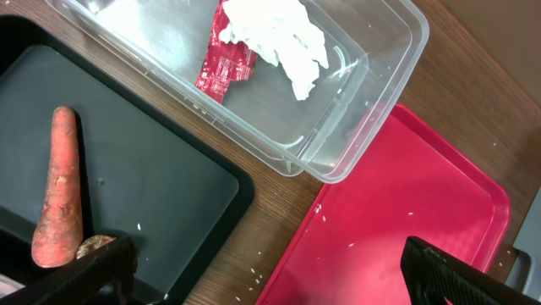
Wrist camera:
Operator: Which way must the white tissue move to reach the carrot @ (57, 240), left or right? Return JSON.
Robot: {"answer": "left"}
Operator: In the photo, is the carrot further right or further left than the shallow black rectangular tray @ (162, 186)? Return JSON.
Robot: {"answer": "left"}
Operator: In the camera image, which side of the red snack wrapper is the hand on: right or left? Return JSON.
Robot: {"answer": "right"}
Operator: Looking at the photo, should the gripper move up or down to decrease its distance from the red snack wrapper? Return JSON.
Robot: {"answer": "up"}
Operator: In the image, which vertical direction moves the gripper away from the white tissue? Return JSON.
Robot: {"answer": "down"}
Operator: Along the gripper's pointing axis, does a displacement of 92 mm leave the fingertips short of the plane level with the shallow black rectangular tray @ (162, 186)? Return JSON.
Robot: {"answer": true}
